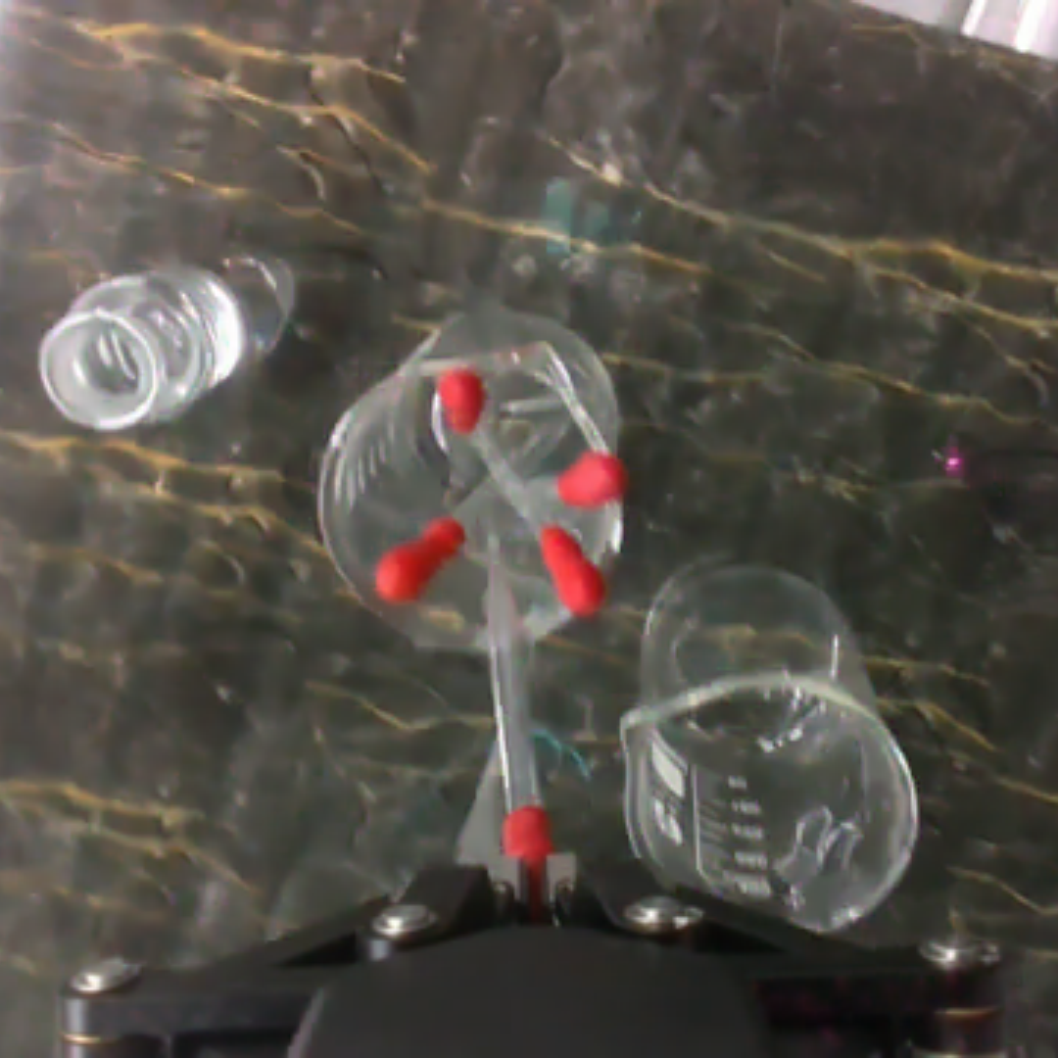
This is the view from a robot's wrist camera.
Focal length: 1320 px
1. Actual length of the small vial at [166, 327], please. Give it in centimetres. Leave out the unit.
7.7
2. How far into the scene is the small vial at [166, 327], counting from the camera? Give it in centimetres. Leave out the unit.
41.9
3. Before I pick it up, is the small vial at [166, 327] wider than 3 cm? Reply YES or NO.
YES
